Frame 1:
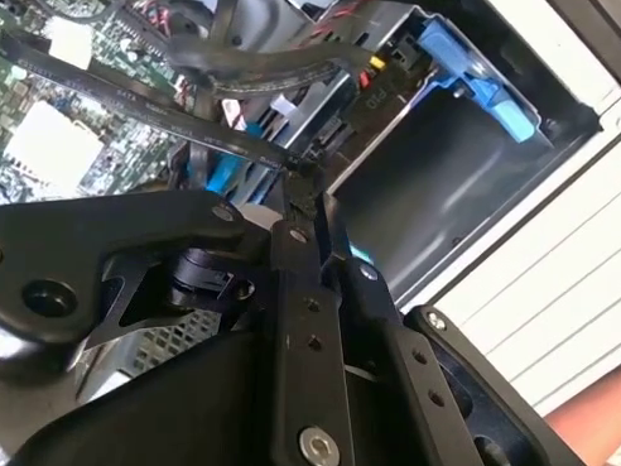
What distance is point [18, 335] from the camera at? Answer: ~6.1 cm
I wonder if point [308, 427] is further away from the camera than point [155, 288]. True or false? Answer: false
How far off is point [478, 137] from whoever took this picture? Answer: ~22.0 cm
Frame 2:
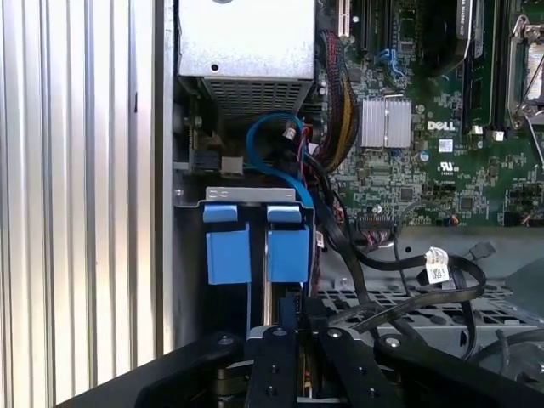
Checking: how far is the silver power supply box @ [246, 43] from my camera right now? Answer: ~15.2 cm
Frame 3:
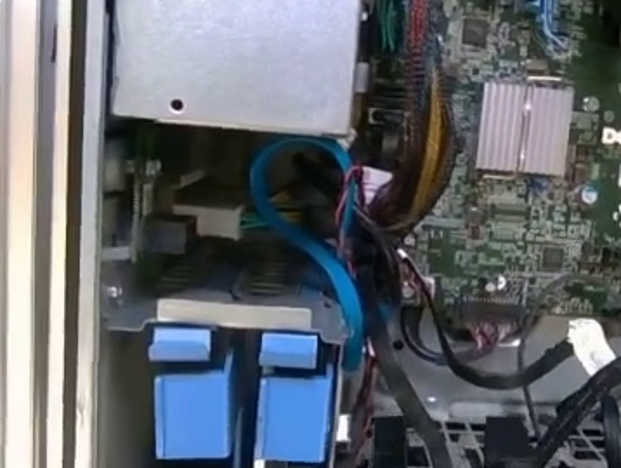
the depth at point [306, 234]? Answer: ~25.9 cm
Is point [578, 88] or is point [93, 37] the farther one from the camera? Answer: point [578, 88]
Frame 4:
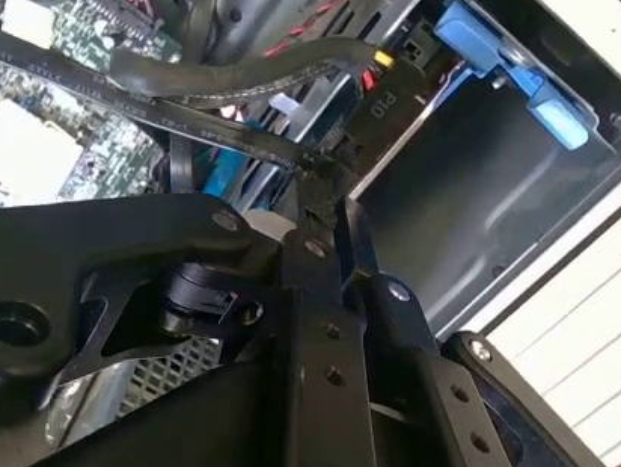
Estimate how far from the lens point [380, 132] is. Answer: ~15.5 cm
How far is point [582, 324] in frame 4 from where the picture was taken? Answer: ~37.5 cm
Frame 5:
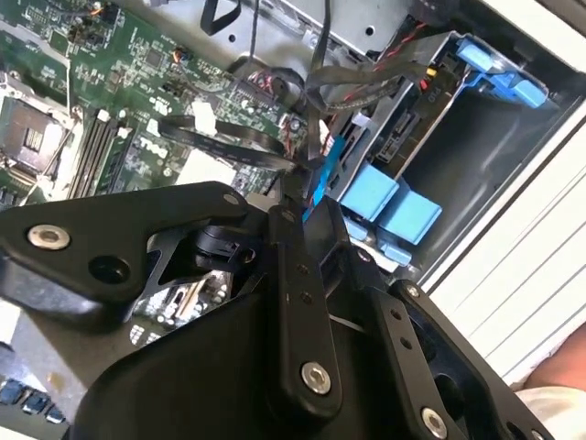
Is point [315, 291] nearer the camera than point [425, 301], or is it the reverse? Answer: point [315, 291]
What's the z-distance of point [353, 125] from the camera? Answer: ~25.1 cm
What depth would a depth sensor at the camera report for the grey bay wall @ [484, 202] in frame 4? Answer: ~20.8 cm
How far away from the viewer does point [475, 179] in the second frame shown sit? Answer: ~30.8 cm
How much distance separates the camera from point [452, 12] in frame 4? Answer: ~14.3 cm
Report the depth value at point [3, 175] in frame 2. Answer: ~30.9 cm
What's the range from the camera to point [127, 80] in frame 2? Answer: ~31.1 cm
